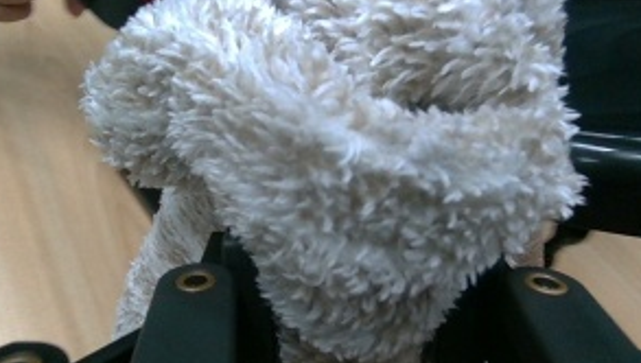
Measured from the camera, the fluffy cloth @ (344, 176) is 6 centimeters away.
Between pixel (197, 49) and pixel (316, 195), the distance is 3 centimeters.
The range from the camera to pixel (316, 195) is 7 centimeters.
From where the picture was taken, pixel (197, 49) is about 7 centimeters away.
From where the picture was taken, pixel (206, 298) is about 7 centimeters away.
